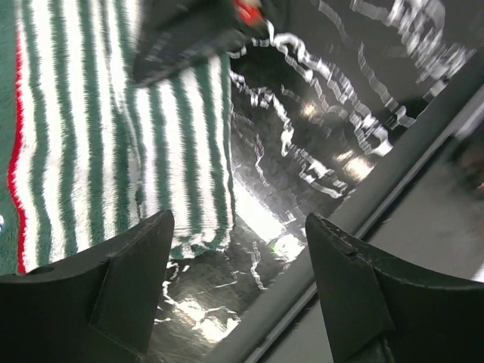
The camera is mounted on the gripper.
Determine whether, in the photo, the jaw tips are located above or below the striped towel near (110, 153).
below
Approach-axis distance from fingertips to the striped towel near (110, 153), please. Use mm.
approximately 59 mm
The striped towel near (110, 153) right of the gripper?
no
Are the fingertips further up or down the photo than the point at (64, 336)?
up
